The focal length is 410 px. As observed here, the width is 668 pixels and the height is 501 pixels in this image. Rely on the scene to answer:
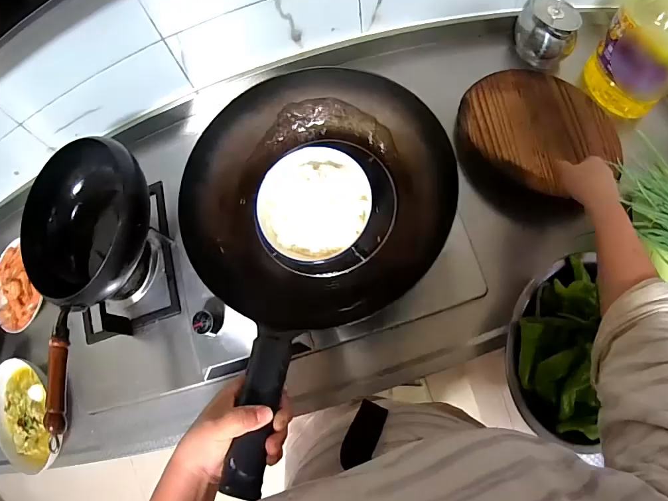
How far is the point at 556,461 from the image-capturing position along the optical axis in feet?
0.71

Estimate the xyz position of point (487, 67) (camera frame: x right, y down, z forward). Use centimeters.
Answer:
(31.0, -38.9, 75.4)

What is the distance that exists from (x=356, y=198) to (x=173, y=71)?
55.6 cm

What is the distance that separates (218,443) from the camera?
313 mm

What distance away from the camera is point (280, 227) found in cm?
44.4

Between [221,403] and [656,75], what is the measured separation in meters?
0.83

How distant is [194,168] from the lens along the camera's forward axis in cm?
47.9

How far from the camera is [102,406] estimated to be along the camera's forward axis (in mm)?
639

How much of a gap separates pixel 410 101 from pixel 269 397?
0.36 m

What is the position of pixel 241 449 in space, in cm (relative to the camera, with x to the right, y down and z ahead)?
(-8.2, 16.7, 31.4)

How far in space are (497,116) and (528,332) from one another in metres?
0.38

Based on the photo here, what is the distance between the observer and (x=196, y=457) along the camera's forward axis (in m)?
0.32

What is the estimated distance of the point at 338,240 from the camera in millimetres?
437

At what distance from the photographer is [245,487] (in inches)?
11.50

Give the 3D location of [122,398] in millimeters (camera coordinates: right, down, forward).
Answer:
(-404, 265, 658)

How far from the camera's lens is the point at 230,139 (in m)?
0.51
